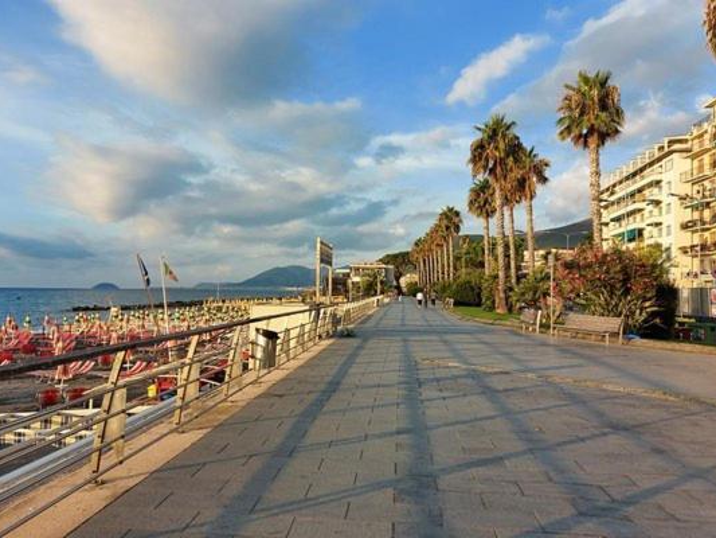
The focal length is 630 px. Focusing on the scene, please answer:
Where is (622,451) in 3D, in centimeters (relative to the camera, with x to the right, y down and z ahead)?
(245, 168, 580)

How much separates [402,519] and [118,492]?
201 cm

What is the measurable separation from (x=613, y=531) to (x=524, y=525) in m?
0.52

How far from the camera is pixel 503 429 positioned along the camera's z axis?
262 inches

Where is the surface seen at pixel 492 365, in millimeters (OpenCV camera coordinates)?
(2668, 1908, 12464)

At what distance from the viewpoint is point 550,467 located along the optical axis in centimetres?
522

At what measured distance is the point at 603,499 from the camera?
173 inches

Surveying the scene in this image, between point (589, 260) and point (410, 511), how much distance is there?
55.8 feet

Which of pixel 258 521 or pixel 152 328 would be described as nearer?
pixel 258 521

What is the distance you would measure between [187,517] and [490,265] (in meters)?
52.0

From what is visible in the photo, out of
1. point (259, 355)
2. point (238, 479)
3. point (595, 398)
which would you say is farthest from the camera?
point (259, 355)

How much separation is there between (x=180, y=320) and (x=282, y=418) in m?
39.8

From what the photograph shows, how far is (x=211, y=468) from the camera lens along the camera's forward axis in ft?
16.6

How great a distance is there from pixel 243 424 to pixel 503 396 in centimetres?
383

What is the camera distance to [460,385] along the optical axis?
386 inches

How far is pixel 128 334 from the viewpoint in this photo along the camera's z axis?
95.7 feet

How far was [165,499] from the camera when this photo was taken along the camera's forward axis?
4.29 m

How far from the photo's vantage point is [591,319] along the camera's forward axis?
726 inches

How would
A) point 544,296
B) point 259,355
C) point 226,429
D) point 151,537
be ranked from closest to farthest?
1. point 151,537
2. point 226,429
3. point 259,355
4. point 544,296

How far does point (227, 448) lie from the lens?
5729 millimetres

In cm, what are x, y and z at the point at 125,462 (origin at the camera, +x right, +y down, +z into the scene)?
(-191, 159, 516)

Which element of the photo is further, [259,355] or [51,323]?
[51,323]

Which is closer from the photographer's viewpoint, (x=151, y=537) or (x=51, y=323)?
(x=151, y=537)
